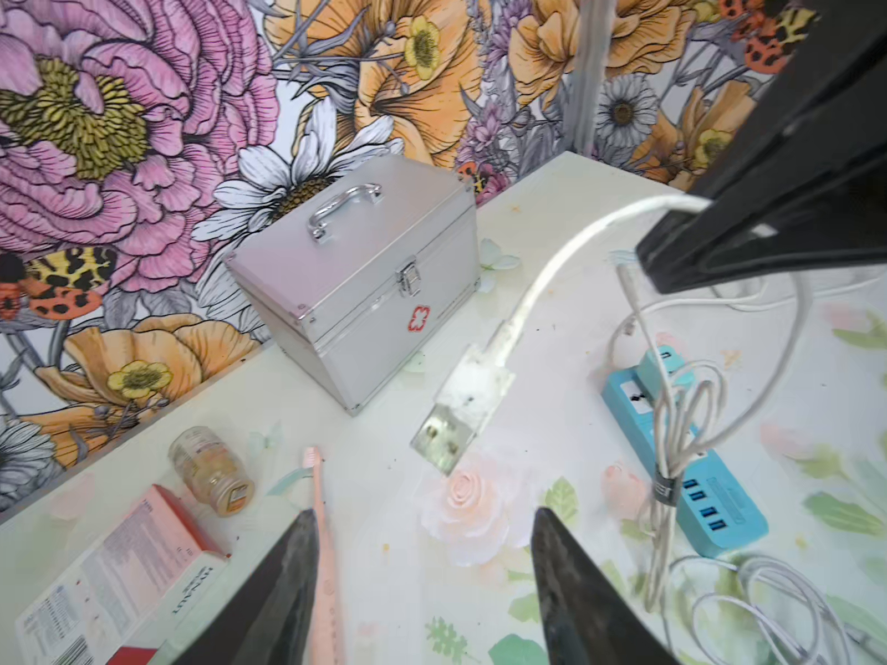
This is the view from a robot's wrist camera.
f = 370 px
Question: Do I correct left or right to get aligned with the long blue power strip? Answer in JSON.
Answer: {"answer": "right"}

